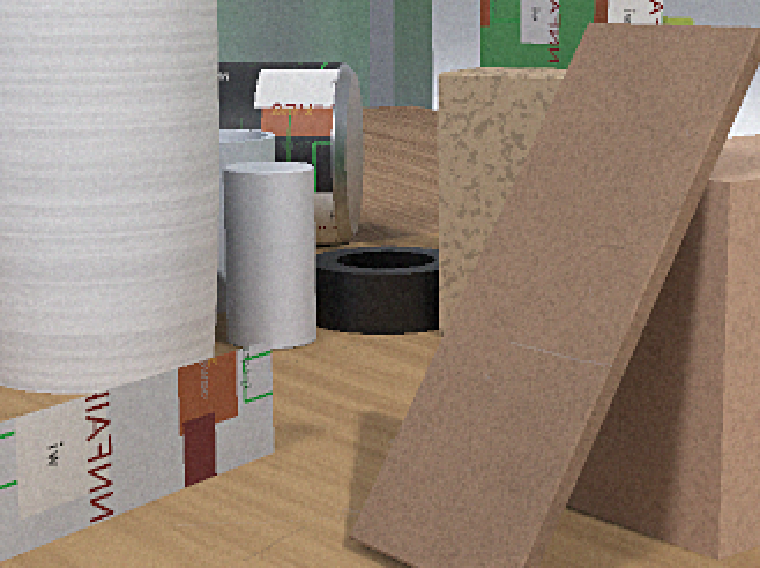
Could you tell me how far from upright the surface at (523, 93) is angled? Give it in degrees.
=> 0°
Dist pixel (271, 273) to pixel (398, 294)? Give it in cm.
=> 4 centimetres
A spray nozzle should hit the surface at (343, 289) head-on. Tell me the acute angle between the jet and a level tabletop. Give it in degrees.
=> 0°
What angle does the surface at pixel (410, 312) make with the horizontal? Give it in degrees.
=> 90°
